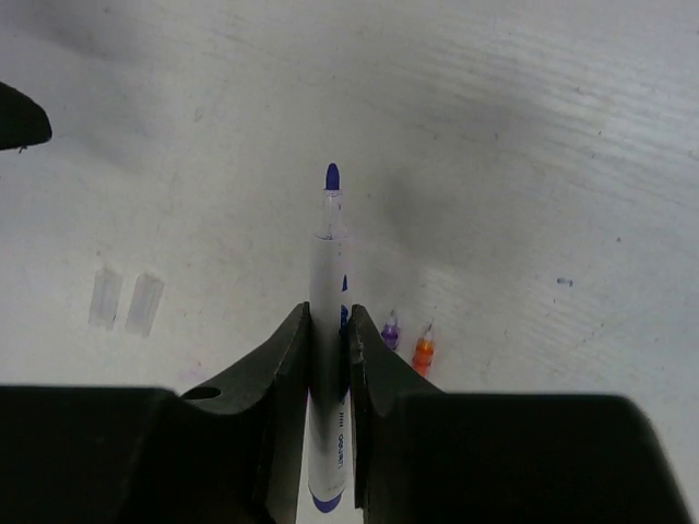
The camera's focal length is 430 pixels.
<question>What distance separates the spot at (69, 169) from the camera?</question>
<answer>~0.255 meters</answer>
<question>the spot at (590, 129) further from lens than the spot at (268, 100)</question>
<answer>no</answer>
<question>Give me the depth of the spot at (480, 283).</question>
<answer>~0.202 meters</answer>
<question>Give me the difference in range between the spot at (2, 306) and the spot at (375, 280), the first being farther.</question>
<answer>~0.098 meters</answer>
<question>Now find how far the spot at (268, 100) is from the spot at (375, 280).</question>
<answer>~0.102 meters</answer>
